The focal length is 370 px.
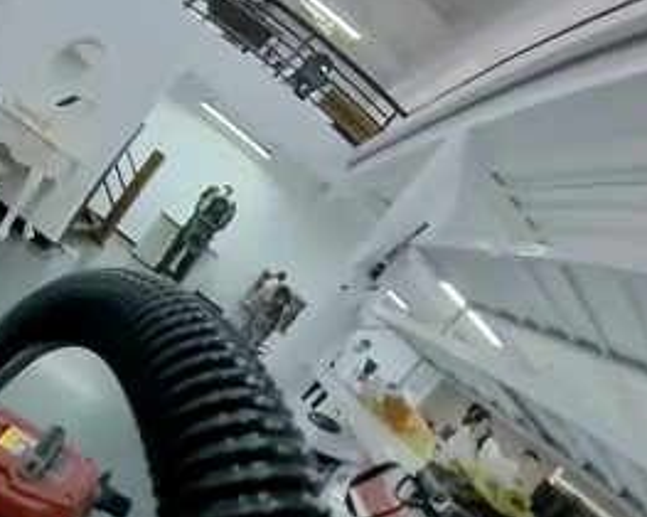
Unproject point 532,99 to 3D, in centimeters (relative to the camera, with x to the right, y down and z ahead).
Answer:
(103.6, -80.3, 176.9)

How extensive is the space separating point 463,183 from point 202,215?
3.412 metres

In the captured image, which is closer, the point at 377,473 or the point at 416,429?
the point at 377,473

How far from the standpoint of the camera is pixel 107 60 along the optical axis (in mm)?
2519

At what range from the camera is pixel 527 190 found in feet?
8.957

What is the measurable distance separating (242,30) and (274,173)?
6.643ft

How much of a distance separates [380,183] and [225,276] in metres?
2.755

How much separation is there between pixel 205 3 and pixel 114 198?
2827 mm

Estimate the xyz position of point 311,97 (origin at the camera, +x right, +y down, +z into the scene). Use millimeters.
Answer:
(-117, -2134, 4907)

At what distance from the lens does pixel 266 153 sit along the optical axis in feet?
17.761

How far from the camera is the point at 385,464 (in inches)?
39.32

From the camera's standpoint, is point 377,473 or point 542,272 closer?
point 377,473

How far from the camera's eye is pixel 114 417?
1.366 metres

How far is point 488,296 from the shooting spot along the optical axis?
191.0 cm

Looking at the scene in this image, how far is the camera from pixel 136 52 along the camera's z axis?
2612mm

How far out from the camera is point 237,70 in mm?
4417

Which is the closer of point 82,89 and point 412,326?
point 412,326

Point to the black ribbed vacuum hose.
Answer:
(202, 451)
